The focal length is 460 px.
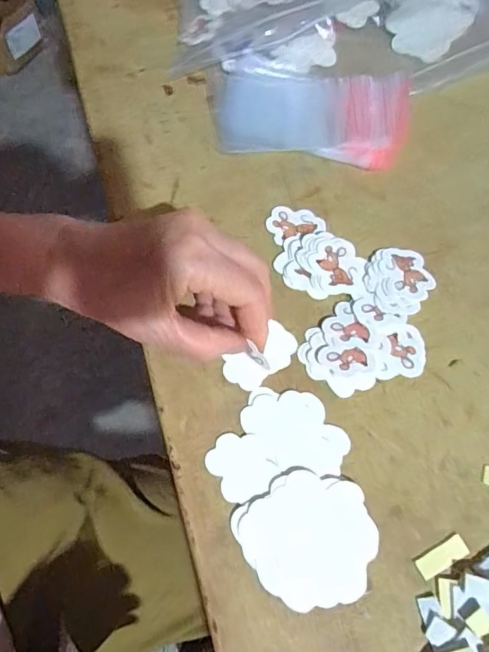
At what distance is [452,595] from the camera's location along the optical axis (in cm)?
24.8

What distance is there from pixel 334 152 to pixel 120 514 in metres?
0.326

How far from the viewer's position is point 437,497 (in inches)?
10.65

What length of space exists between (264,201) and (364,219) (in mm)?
75

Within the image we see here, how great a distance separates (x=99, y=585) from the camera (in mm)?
350

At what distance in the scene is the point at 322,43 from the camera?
1.369ft

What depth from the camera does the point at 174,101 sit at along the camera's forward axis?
1.300 ft

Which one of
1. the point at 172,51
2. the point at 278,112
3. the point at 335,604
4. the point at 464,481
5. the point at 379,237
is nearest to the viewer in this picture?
the point at 335,604

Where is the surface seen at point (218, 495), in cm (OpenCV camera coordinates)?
(-1.5, 9.4, 26.4)

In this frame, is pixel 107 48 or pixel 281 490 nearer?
pixel 281 490

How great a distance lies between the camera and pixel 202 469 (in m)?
0.269

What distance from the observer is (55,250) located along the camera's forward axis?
25.2 cm

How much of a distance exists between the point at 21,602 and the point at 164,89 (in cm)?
43.0

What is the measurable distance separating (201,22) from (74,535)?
0.469m

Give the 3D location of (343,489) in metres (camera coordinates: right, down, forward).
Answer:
(0.053, 0.089, 0.265)

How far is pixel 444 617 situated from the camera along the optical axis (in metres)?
0.244

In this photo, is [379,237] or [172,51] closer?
[379,237]

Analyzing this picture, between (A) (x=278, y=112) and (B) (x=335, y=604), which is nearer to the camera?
(B) (x=335, y=604)

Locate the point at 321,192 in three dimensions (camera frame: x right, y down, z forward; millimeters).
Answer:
(58, -103, 356)

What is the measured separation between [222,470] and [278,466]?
1.27 inches

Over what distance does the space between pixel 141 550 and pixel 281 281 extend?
22.8 cm

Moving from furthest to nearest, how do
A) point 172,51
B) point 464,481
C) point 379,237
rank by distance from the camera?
point 172,51, point 379,237, point 464,481

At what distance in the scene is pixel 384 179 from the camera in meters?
0.361
